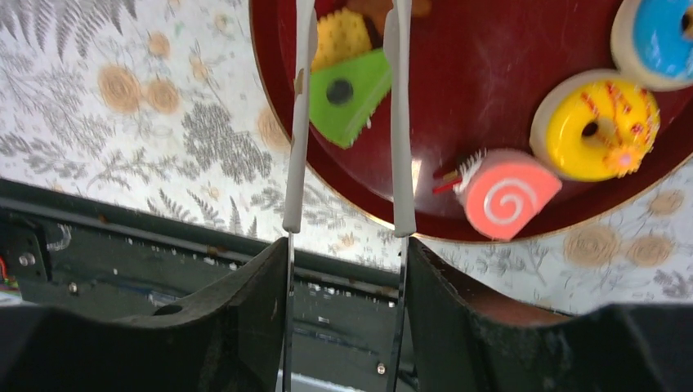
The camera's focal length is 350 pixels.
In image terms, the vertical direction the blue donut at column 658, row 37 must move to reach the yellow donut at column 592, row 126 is down.
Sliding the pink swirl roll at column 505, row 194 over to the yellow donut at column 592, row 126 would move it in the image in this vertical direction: up.
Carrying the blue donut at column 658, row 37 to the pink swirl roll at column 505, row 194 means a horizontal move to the left in the frame.
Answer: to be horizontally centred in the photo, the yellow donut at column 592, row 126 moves left.
